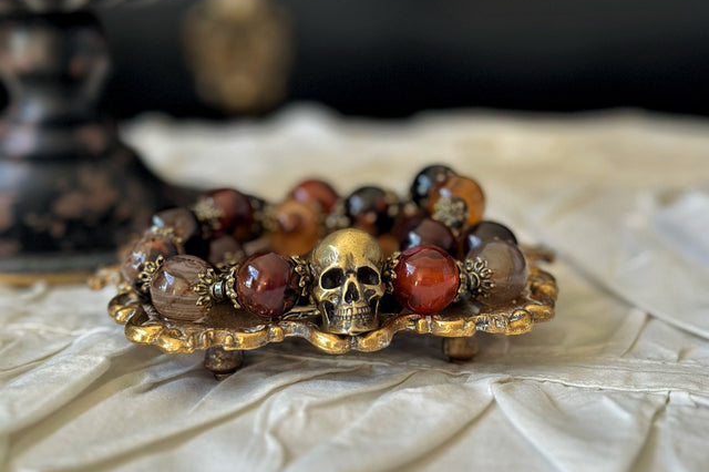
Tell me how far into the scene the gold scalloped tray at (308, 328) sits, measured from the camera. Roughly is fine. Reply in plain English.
Roughly 29 centimeters from the viewpoint.
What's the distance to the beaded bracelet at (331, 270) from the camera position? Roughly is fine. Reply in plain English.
That's 30 centimeters.
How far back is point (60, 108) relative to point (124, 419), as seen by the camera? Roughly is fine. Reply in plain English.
Something like 10 centimeters.
